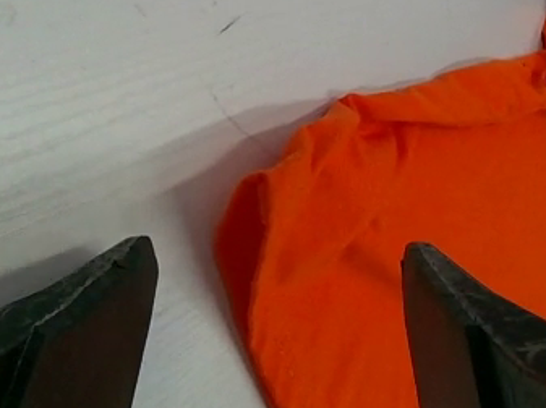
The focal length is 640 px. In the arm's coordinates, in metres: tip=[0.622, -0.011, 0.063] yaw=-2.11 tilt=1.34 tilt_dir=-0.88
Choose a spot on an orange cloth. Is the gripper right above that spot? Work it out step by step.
Orange cloth: pixel (475, 161)
Where the gripper would land: (169, 266)
Offset right in the image ~ 0.222 m
Offset up in the image ~ 0.086 m
Image right, in the arm's axes = (cos(yaw), sin(yaw)) = (cos(-2.11), sin(-2.11)) = (-0.513, -0.858)
Image up, in the arm's axes = (-sin(yaw), cos(yaw)) = (0.858, -0.513)
Move = offset right * image right + offset up * image up = 0.222 * (-0.513, -0.858) + 0.086 * (0.858, -0.513) = (-0.040, -0.235) m
Goal = tip + move = (0.622, -0.011) + (-0.040, -0.235) = (0.582, -0.246) m
Distance to move = sqrt((-0.040)**2 + (-0.235)**2) = 0.238 m
Lined up (within 0.02 m)? 0.238 >= 0.02, so no
